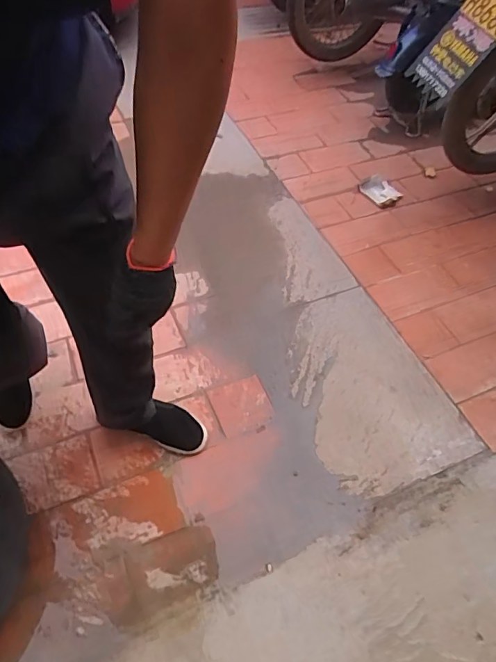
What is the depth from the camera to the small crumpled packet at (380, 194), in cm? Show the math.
Opposite edges: (364, 179), (394, 204)
True span across the line of sight: about 15.1 cm
Span in pixels = sqrt((394 - 364)^2 + (204 - 179)^2) = 39 px
Focal length: about 470 px
Depth = focal length * true span / span in pixels = 470 * 15.1 / 39 = 182.0 cm
